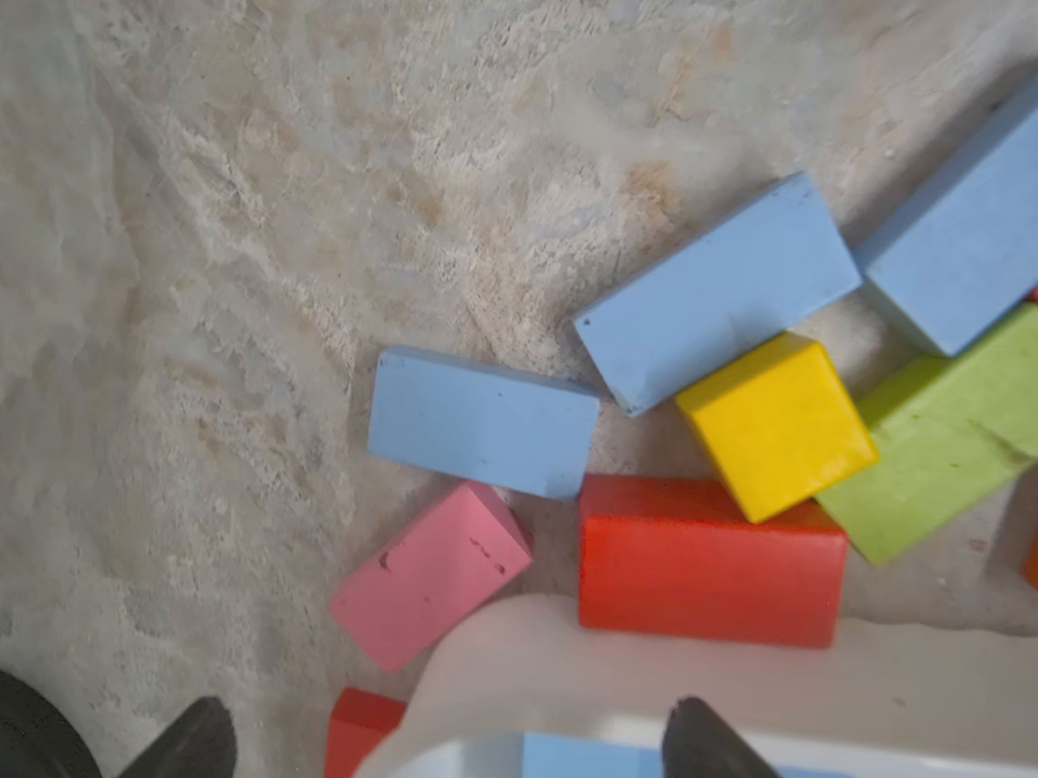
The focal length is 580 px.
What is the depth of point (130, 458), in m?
0.19
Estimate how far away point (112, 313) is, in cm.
17.9
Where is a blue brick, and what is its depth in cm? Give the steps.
Location: (738, 287)
Edge pixels: (687, 246), (749, 349)
Size in pixels = √((749 - 687)² + (349 - 246)²) = 120 px
True size ≈ 2.7 cm
Distance from the camera = focal length × true size / size in pixels = 580 × 2.7 / 120 = 13.1 cm
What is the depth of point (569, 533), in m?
0.17
